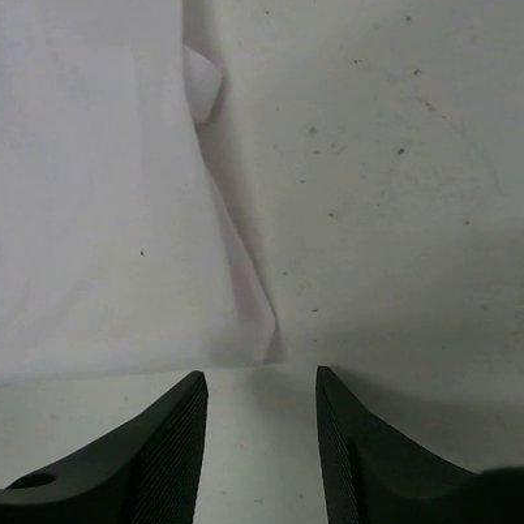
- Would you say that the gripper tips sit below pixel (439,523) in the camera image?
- No.
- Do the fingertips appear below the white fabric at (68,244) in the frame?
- Yes.
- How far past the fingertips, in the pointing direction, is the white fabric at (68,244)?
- Roughly 90 mm ahead of the tips.
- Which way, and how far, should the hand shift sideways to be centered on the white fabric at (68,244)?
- About 88 mm to the left, I think.
